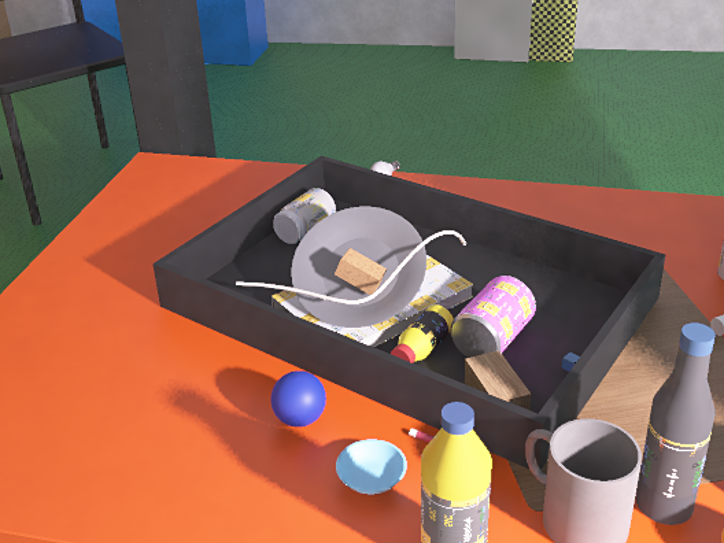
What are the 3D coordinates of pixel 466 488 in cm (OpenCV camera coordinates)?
(9.7, 20.0, 84.6)

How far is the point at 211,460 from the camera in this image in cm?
106.8

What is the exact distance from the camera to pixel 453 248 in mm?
1425

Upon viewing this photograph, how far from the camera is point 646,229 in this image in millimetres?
1462

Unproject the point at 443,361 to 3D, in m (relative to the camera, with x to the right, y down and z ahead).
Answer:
(0.107, 0.118, 1.197)

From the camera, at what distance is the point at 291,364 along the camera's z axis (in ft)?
3.956

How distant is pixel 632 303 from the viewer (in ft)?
3.873

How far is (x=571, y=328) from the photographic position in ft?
4.090

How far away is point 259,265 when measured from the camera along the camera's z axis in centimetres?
140.3

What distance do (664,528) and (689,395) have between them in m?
0.170

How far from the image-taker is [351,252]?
124.6 cm

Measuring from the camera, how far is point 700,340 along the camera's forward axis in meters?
0.854

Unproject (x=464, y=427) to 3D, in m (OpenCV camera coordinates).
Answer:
(0.093, 0.141, 0.828)
